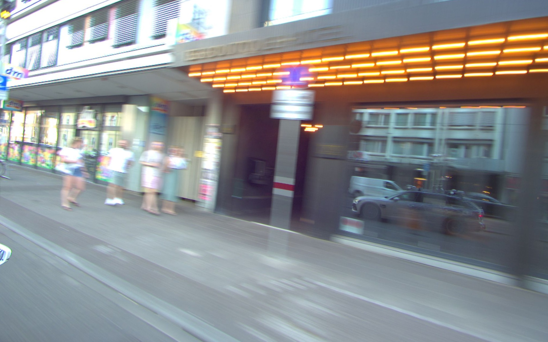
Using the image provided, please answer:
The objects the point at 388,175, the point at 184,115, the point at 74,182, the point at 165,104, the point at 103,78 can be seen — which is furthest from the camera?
the point at 184,115

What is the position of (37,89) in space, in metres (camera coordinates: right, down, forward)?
(-9.44, -3.41, 11.18)

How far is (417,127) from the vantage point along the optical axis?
5615 millimetres

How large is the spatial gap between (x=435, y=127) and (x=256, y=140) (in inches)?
199

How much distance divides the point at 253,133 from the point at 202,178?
6.71 feet

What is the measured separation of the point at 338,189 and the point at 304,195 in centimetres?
624

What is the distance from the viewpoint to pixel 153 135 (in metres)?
10.2

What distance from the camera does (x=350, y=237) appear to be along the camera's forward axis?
6.15 m

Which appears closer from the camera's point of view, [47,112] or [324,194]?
[324,194]

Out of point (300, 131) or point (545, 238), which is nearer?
point (545, 238)

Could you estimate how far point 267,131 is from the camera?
370 inches

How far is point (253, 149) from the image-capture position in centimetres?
882

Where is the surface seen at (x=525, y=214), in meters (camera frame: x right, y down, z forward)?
(4.06, 0.55, 4.57)

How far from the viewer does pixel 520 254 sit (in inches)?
180

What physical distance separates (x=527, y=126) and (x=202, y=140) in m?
8.29

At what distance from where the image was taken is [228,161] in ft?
25.7

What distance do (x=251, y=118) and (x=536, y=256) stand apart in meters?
7.01

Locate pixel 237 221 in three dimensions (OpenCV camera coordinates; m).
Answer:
(-1.02, 1.09, 7.48)

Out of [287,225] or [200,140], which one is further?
[200,140]

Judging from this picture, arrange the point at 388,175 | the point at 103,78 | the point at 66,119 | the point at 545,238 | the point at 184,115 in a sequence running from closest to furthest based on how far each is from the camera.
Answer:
the point at 545,238
the point at 388,175
the point at 103,78
the point at 184,115
the point at 66,119

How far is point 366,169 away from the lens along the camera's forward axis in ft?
20.9

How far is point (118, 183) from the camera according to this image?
26.5 feet

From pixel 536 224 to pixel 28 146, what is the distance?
2376 cm
